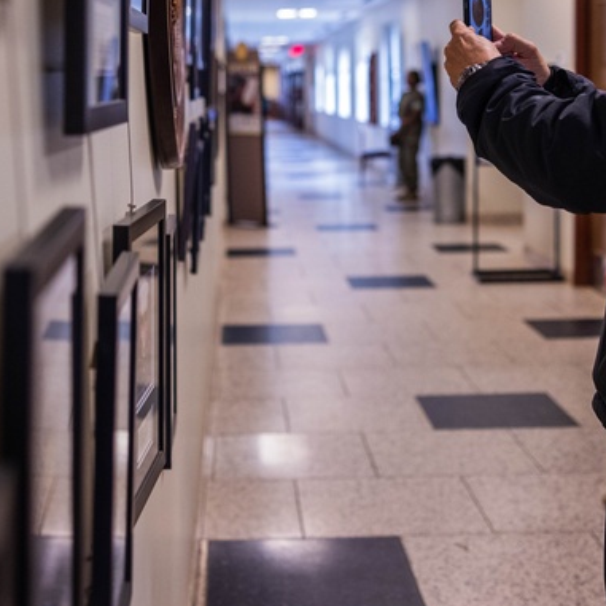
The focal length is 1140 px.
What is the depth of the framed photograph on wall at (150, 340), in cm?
133.1
